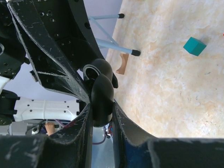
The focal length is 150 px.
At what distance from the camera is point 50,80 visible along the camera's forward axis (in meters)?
0.187

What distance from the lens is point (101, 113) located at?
0.111m

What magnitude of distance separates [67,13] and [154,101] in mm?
315

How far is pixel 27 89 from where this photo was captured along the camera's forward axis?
727 mm

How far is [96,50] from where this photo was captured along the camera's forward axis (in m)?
0.176

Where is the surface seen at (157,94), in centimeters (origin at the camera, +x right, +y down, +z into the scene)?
(11.9, 2.8, 40.5)

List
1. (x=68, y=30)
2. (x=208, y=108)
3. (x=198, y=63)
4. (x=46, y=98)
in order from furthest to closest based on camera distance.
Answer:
(x=46, y=98) → (x=198, y=63) → (x=208, y=108) → (x=68, y=30)

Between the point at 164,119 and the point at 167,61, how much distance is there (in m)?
0.144

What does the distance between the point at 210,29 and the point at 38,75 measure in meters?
0.318

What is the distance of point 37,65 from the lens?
0.567 ft

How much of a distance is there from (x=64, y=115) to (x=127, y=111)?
0.209 m

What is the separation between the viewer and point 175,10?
0.386 m

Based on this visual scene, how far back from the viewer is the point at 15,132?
0.790 meters

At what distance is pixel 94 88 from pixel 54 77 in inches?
3.32

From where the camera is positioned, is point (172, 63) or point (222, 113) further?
point (172, 63)

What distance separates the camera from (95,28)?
0.735 meters

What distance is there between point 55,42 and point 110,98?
0.269 feet

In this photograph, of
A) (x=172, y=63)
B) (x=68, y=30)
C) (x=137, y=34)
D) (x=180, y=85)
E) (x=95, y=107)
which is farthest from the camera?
(x=137, y=34)

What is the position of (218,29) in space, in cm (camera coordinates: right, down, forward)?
(19.6, -10.1, 28.4)

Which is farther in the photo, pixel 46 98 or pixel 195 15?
pixel 46 98

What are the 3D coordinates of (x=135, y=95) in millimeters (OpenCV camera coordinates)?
(75, 38, 492)

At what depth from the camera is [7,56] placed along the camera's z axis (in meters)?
0.242
